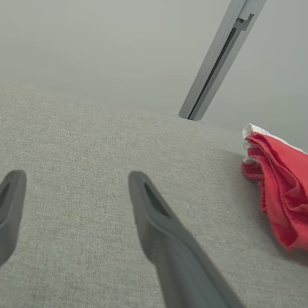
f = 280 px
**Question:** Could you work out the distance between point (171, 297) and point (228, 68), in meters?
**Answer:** about 0.693 m

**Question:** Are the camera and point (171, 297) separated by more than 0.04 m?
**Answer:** yes

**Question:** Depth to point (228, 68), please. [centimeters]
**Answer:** about 70.1 cm

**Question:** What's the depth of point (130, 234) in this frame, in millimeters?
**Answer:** about 202 mm

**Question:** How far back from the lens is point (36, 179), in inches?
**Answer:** about 8.3 in

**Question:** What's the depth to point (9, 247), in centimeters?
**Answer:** about 7.4 cm

